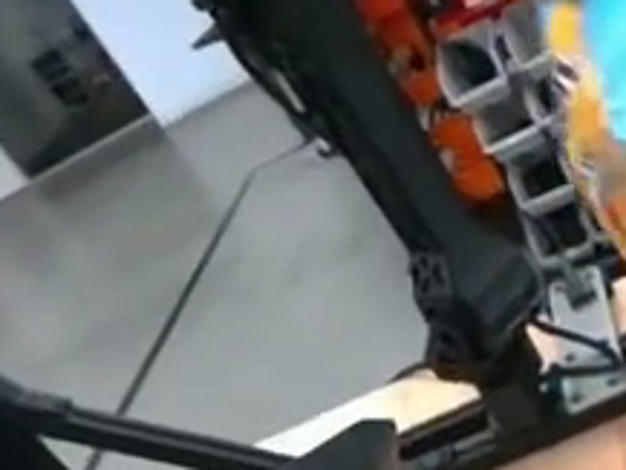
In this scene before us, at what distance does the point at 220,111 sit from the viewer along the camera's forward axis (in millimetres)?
5864

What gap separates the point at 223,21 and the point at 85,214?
5265mm

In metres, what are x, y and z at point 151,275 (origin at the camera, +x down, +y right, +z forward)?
(0.192, -0.706, 4.490)

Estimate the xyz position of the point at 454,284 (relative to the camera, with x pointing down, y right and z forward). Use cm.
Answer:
(3.4, 9.8, 63.4)

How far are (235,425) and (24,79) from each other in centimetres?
348.4

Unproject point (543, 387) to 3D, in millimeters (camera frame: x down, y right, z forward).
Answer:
(117, 176, 691)

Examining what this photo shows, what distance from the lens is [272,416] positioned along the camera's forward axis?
2717 mm

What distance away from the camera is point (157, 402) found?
10.732 ft

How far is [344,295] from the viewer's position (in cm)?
315.5

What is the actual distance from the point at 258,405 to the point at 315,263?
84.8cm

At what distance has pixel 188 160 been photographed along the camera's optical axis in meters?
5.548

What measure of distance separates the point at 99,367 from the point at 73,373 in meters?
0.152

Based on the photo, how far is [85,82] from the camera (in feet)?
18.747

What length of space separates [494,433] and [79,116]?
17.514 ft

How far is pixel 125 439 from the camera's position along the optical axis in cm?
73.9

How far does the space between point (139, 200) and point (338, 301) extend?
2.653 meters

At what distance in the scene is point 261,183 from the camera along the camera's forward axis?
191.92 inches

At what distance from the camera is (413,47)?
7.646ft
